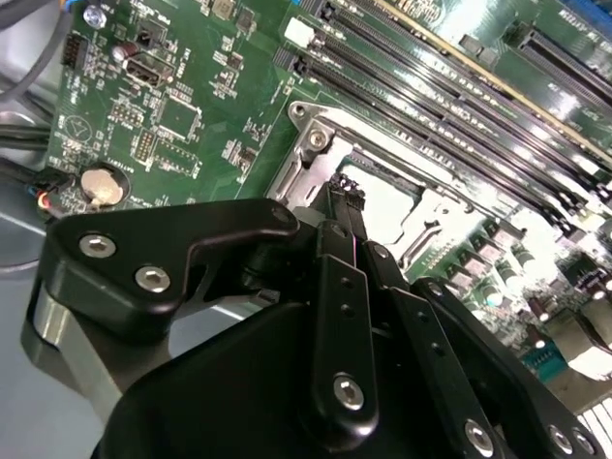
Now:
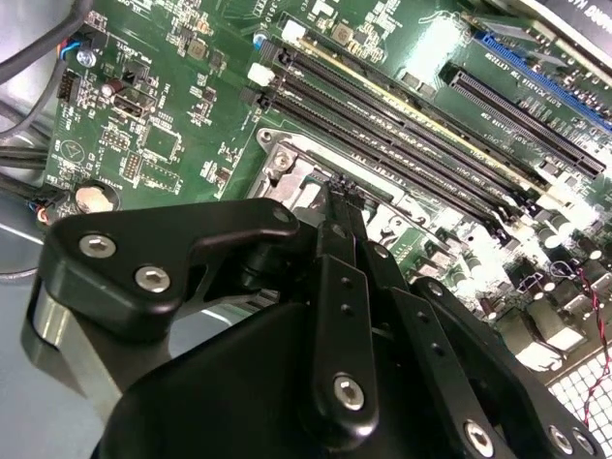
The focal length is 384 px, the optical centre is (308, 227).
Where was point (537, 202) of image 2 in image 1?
[608, 187]
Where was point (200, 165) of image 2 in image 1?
[223, 144]
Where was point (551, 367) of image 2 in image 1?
[611, 375]
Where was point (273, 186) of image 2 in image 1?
[306, 168]
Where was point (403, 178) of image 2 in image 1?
[453, 160]
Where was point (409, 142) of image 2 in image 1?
[462, 118]
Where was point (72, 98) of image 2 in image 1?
[78, 65]
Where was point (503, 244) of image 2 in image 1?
[566, 236]
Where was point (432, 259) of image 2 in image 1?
[480, 253]
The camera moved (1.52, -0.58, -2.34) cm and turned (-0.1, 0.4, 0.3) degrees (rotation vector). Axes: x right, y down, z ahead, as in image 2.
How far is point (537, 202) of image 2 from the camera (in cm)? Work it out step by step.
Same point in image 1: (608, 187)
Lens distortion: small
Corrected for the turn = (608, 187) rotated by (0.1, -0.4, -0.3) degrees = (604, 185)
Shift in x = 604 - 537 = 67 px
Pixels from centre = 604 - 308 = 296 px
Depth = (focal length * move right - pixels from centre * move ahead) / shift = (384 * 1.52 - 296 * (-2.34)) / 67 = (583.68 - (-692.64)) / 67 = 1276.32 / 67 = 19.0 cm
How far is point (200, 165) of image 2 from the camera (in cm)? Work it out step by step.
Same point in image 1: (223, 144)
Lens distortion: small
Corrected for the turn = (223, 144) rotated by (0.1, -0.4, -0.3) degrees = (220, 144)
Shift in y = 144 - 165 = -21 px
Pixels from centre = 144 - 227 = -83 px
Depth = (focal length * move down - pixels from centre * move ahead) / shift = (384 * (-0.58) - (-83) * (-2.34)) / (-21) = (-222.72 - 194.22) / (-21) = -416.94 / (-21) = 19.9 cm
